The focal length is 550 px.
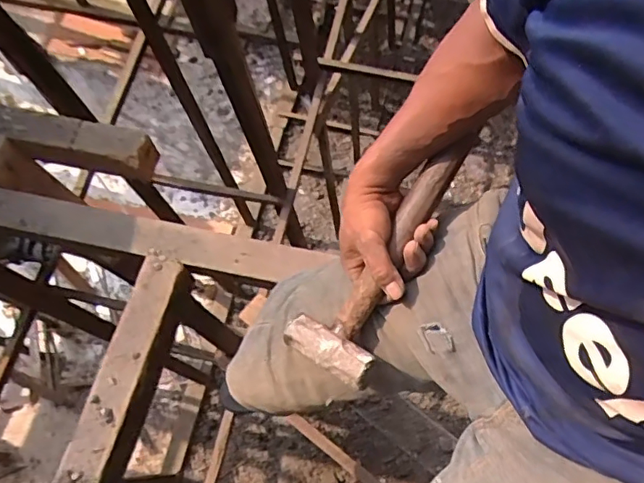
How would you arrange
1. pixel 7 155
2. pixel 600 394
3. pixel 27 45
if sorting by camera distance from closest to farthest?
pixel 600 394 < pixel 7 155 < pixel 27 45

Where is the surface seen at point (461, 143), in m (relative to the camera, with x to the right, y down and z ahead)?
(0.138, -0.096, 0.535)

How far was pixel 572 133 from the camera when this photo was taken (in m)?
0.252

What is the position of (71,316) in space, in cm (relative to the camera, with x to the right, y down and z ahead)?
(-88.7, 27.1, 207.3)

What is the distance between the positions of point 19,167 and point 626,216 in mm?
808

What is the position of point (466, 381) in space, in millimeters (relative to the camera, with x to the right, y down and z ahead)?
(137, 132, 505)

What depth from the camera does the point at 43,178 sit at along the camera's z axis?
2.830 feet

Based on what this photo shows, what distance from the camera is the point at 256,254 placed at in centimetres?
70.3

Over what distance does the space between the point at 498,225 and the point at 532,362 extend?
0.386 feet

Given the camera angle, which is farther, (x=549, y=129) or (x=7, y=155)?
(x=7, y=155)

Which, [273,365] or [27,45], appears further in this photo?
[27,45]

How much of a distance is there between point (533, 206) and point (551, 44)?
0.286 ft

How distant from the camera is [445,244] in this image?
1.806 feet

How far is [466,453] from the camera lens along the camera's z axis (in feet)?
1.748

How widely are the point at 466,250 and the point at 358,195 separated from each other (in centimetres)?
11.9

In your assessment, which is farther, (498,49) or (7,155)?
(7,155)

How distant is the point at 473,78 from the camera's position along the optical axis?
480 mm

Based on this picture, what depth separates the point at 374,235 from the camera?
525 millimetres

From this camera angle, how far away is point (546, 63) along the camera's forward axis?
0.857 feet

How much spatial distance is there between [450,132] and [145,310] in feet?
1.365

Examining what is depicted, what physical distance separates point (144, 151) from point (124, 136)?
0.033 m

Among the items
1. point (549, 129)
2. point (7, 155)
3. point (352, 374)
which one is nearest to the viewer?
point (549, 129)

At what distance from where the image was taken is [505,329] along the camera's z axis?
44.3 centimetres
